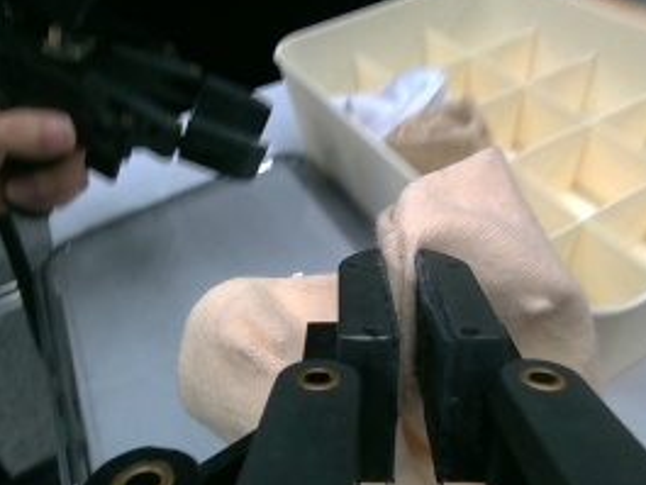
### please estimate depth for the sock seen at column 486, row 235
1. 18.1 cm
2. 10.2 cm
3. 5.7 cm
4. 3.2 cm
2. 10.2 cm

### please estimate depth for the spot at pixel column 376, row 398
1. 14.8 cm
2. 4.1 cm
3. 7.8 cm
3. 7.8 cm

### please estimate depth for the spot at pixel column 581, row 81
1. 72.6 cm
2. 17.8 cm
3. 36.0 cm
3. 36.0 cm

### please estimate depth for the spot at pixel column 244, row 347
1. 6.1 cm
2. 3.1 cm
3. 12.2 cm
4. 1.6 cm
3. 12.2 cm

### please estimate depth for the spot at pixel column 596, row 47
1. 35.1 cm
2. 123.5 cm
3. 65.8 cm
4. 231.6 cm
1. 35.1 cm

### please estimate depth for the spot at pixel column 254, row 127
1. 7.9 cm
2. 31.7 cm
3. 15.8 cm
2. 31.7 cm

